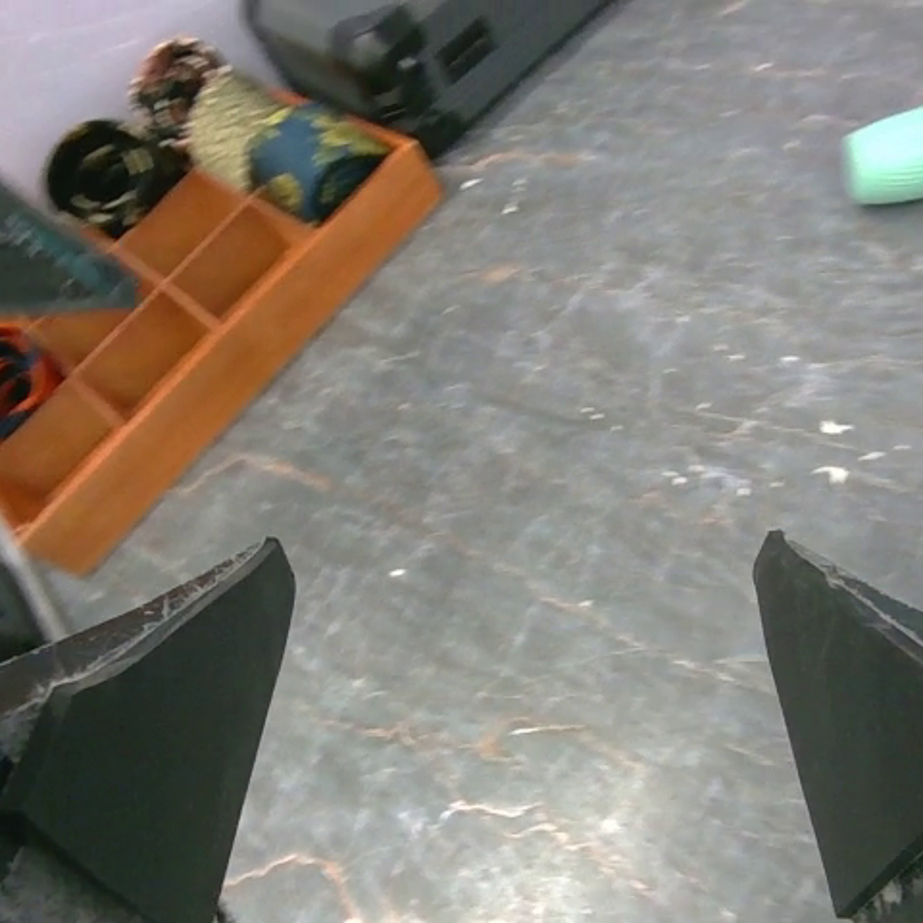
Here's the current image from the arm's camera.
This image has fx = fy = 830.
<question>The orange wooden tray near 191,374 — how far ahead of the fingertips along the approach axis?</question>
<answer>27.9 centimeters</answer>
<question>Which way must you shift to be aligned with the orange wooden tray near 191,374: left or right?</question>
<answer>left</answer>
